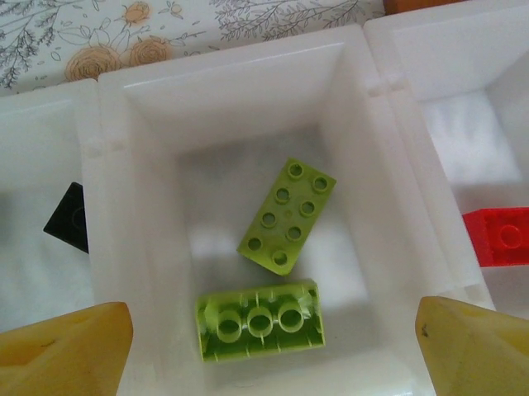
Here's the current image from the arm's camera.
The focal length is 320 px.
[request] If the white tray at (x=376, y=190) were picked up and set down at the black brick at (x=68, y=217), which way would it have moved across the image: left or right?
[A] right [B] left
[reply] B
[request] Which way should the gripper move sideways to get away from the red block at (x=498, y=237), left or right?
[A] right [B] left
[reply] B
[request] what vertical direction in the picture gets the gripper away from the white tray at (x=376, y=190), down or up?
[A] up [B] down
[reply] B
